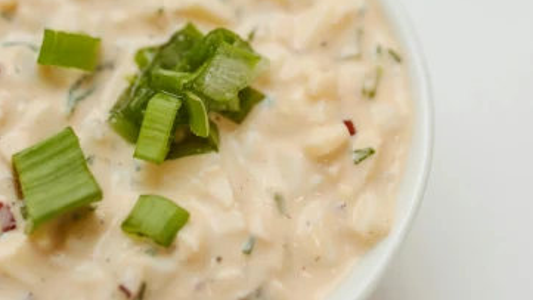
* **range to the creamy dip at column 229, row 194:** 9.0 in.
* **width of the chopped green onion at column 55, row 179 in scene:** 0.5 in.
